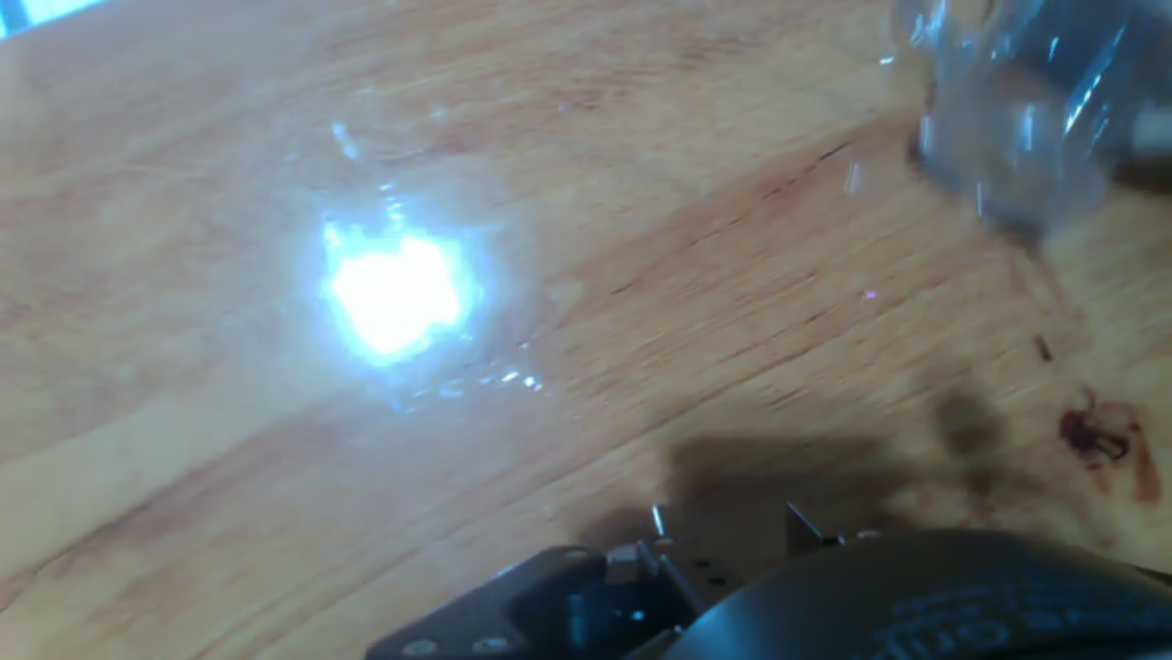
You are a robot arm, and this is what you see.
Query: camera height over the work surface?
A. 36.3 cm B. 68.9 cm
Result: A
